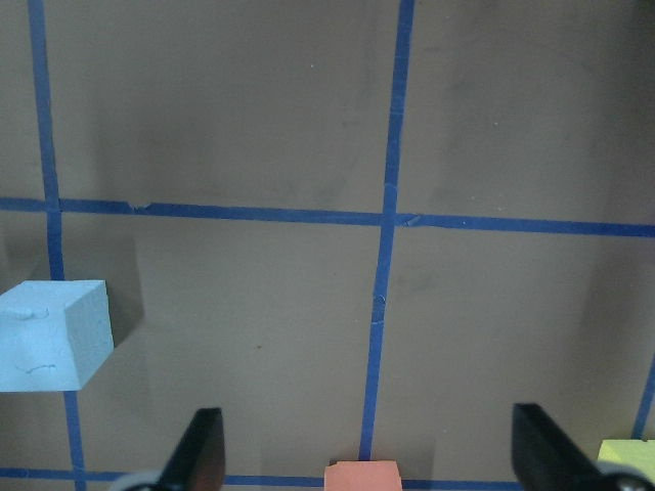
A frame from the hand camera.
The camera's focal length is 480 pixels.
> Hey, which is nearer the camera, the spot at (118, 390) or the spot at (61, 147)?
The spot at (61, 147)
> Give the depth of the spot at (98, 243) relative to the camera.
14 inches
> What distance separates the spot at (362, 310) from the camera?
15 inches
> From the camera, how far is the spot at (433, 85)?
13 inches
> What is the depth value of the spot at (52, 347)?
12 inches
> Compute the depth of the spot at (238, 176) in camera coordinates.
13 inches
